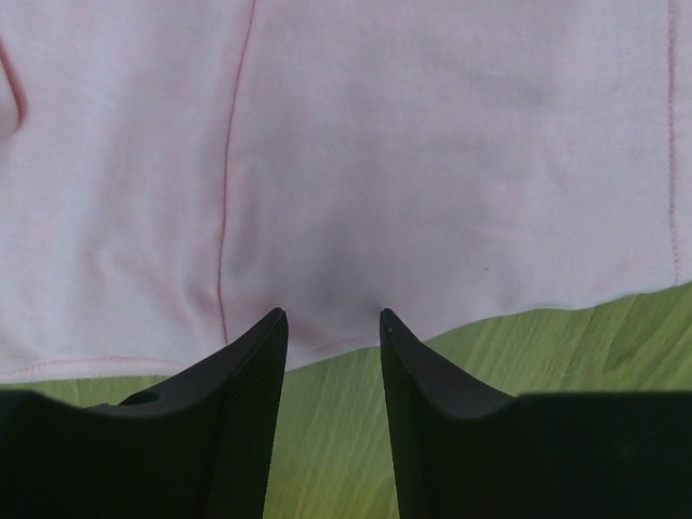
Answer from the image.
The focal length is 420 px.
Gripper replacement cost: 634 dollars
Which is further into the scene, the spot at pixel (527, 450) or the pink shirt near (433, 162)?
pink shirt near (433, 162)

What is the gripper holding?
The gripper isn't holding anything.

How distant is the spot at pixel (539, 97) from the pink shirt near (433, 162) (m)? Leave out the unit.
0.036

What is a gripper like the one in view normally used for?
Grasping and moving objects.

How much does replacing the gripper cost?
Replacing the gripper costs 634 dollars.

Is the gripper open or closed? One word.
Open

